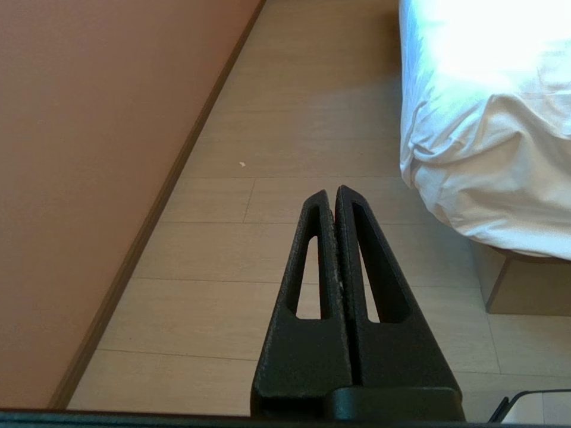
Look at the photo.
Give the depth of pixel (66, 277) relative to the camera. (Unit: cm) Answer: 81.9 centimetres
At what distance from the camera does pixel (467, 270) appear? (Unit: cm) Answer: 89.0 centimetres
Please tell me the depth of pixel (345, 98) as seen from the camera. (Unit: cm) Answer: 152.8 centimetres
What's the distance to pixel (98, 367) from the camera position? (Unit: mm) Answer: 860 millimetres
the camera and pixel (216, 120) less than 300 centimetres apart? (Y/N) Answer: Y
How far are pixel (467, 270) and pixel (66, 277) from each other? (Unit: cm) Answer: 88.0 centimetres
